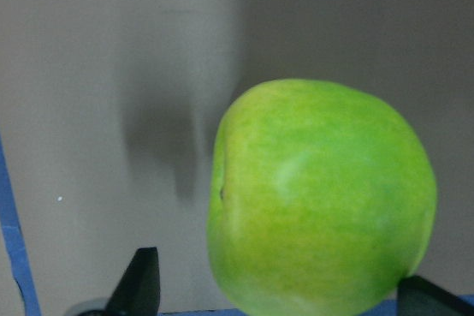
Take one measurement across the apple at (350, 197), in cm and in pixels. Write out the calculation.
Actual size: about 9.1 cm
Edge pixels: (210, 197), (436, 197)
Apparent size = 436 - 210 = 226 px
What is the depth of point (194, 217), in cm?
18.9
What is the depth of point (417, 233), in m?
0.146
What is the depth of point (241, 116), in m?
0.150
